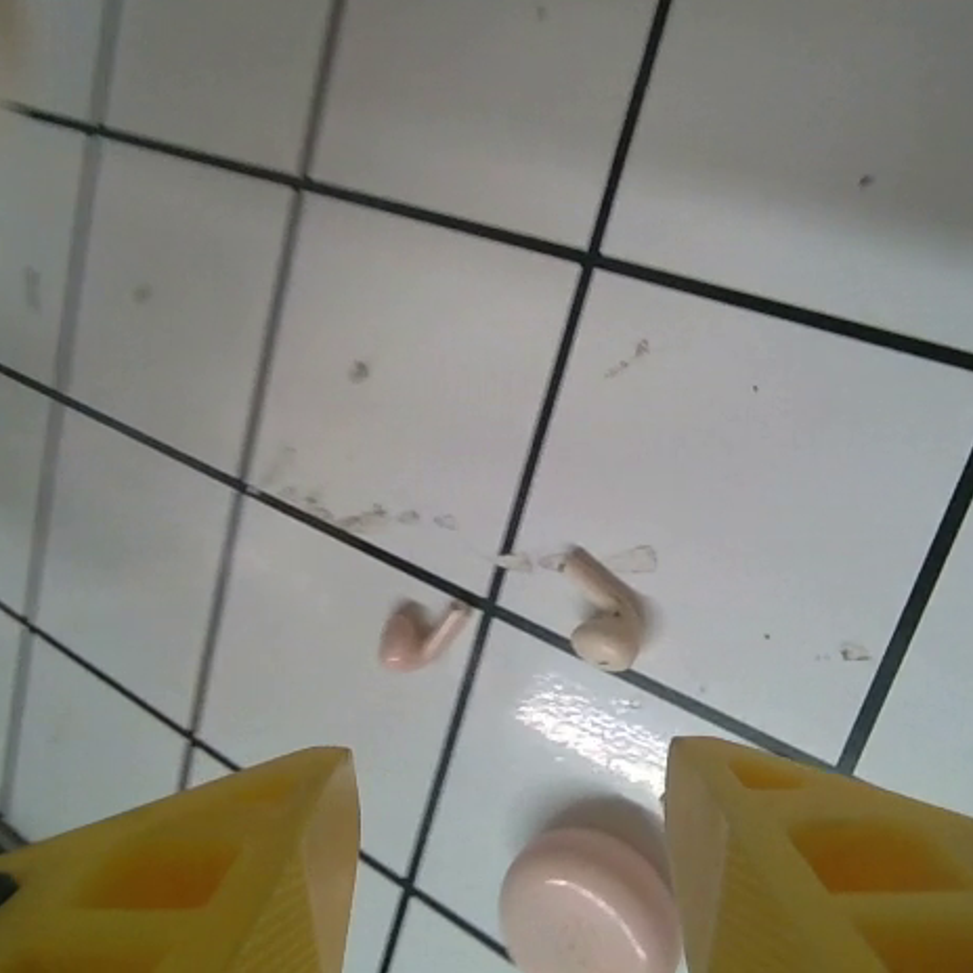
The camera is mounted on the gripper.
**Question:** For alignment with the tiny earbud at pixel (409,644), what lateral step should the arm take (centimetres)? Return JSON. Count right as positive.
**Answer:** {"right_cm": -2.6}

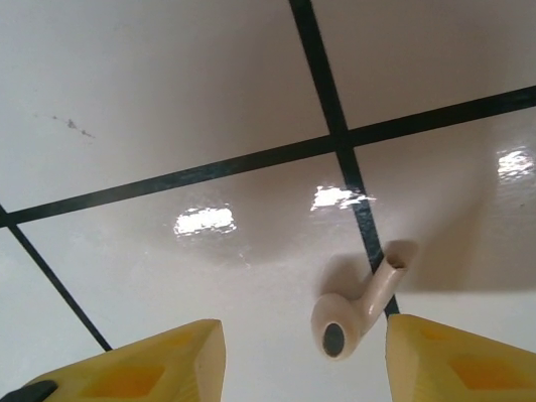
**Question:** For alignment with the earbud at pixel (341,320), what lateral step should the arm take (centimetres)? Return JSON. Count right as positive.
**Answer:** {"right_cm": 0.9}

